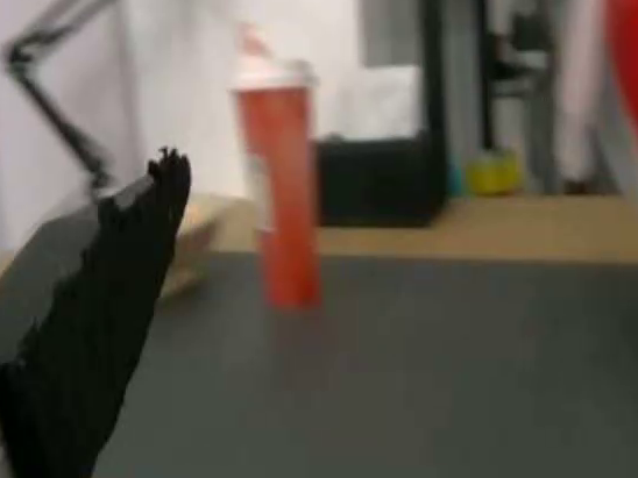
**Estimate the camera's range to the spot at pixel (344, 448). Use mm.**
It's about 394 millimetres away.

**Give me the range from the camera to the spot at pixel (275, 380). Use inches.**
18.9 inches.

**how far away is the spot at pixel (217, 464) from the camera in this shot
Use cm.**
Around 39.8 centimetres.

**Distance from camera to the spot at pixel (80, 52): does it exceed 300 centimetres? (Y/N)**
N

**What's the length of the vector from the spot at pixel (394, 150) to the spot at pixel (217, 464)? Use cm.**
Roughly 49.0 centimetres in a straight line.

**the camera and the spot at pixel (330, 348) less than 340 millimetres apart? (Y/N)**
N

